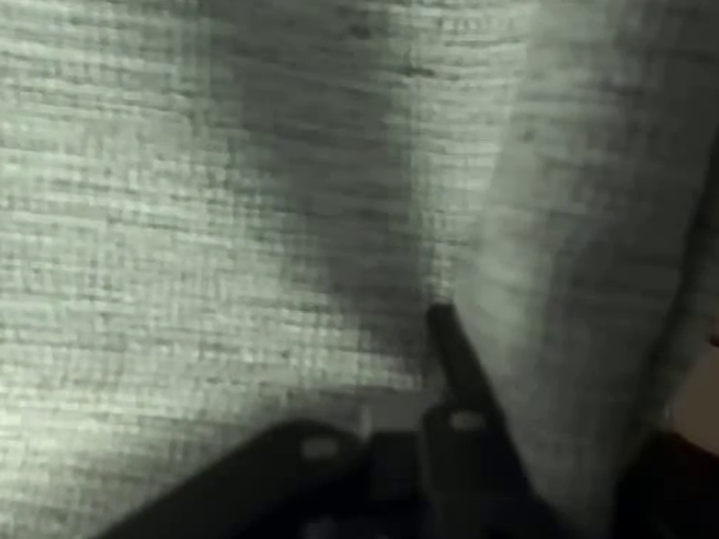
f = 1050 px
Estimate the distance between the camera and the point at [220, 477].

Roughly 0.114 meters.

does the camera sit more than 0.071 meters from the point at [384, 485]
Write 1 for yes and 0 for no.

1

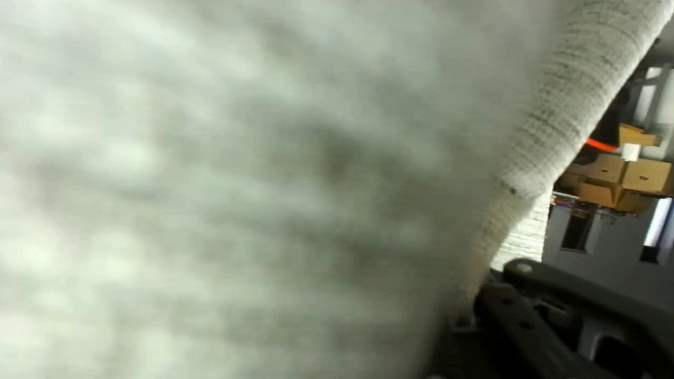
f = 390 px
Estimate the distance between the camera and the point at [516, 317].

Roughly 0.091 meters.

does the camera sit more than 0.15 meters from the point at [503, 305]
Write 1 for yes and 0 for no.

0

